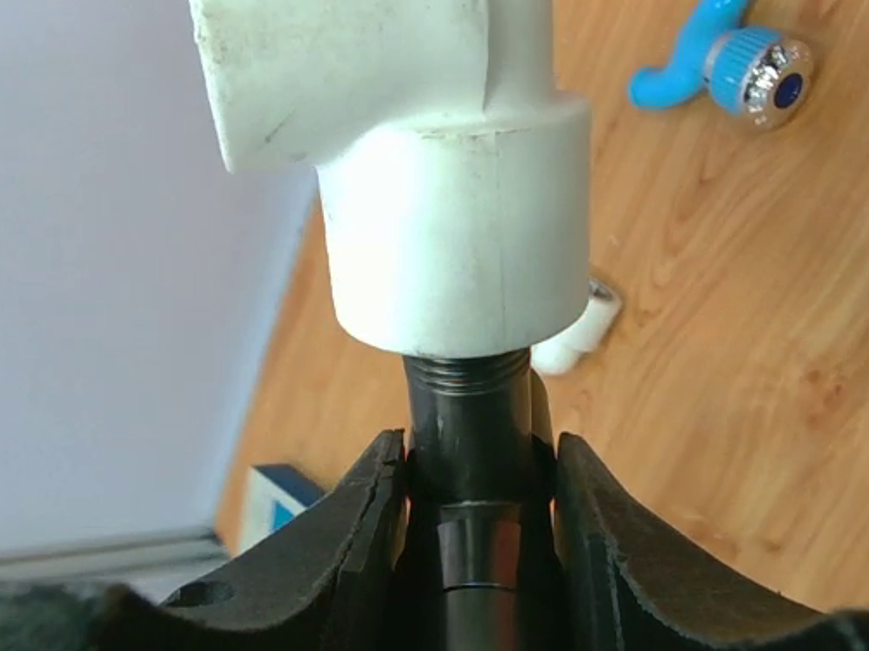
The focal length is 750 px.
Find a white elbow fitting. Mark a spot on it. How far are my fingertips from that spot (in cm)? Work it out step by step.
Where the fingertips would meet: pixel (482, 450), depth ~ 14.9 cm
White elbow fitting: pixel (371, 38), depth ~ 7.8 cm
Forward = object depth - fingertip depth = 7.8 - 14.9 = -7.1 cm
Right of the fingertips ~ -1.1 cm
Down from the fingertips ~ -5.1 cm
Total distance = sqrt(forward**2 + right**2 + down**2) = sqrt((-7.1)**2 + (-1.1)**2 + (-5.1)**2) = 8.8 cm
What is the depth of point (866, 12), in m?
0.313
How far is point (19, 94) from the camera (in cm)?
48.5
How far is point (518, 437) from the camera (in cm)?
11.6
